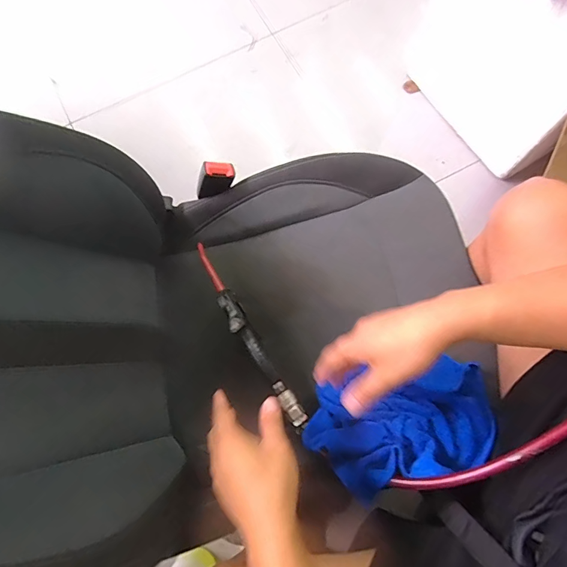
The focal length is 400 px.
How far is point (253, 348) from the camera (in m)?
0.547
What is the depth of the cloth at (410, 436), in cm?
50.5
